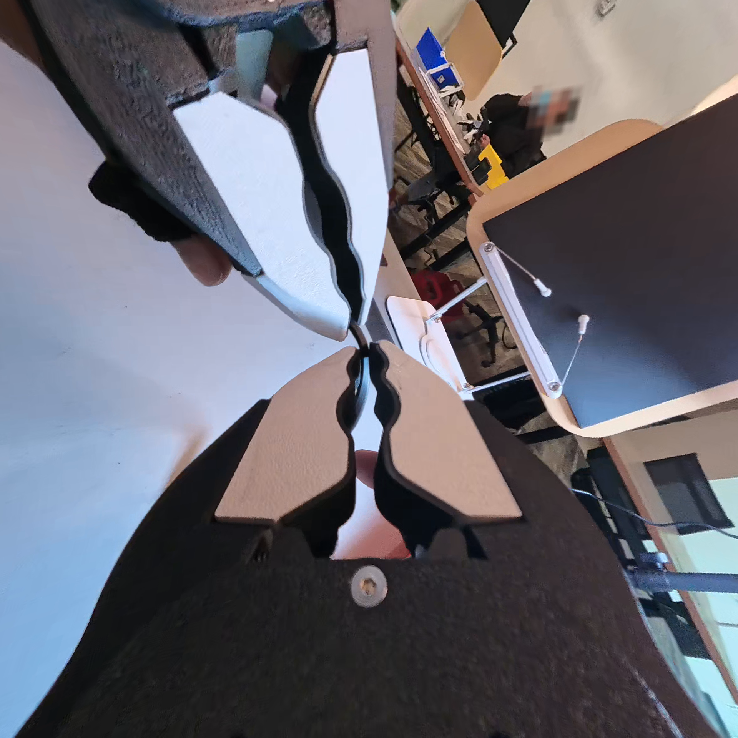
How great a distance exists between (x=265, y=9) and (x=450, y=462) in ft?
0.369

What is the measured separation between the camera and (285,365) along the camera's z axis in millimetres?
301

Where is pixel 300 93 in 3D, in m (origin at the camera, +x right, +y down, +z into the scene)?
(-0.020, -0.080, 0.090)

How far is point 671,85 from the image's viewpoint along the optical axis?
3.016 meters

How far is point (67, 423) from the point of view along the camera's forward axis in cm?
17.6

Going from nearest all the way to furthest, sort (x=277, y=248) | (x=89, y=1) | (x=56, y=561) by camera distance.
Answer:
(x=89, y=1) → (x=277, y=248) → (x=56, y=561)

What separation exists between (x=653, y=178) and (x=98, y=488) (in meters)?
0.588

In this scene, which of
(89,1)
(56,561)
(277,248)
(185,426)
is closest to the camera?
(89,1)

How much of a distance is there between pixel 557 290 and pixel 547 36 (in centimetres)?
509.5

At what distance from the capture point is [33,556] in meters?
0.150

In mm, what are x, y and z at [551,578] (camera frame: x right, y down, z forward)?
(31, 36, 54)

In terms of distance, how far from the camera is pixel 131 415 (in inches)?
7.82

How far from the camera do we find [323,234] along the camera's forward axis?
0.122 metres

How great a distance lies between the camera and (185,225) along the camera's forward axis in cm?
9.2

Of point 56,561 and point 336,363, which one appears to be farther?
point 56,561

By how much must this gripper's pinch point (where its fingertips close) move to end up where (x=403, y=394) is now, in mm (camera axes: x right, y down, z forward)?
(11, 17, -47)

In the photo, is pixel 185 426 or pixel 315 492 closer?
pixel 315 492

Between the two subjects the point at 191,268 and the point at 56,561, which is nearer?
the point at 191,268

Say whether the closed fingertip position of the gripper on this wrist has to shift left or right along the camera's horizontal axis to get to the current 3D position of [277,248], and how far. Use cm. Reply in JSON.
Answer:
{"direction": "left", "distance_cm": 2.7}

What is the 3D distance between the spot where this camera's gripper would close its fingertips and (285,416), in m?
0.064

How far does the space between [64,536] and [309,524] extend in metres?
0.179

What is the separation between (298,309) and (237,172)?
0.045 metres

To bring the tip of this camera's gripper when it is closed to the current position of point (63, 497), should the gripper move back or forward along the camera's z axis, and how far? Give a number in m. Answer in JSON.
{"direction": "forward", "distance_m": 0.020}

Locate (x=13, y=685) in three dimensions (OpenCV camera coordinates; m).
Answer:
(-0.153, 0.136, 0.133)

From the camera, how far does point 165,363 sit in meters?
0.225

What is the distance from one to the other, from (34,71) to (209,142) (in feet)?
1.052

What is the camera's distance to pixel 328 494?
2.67 inches
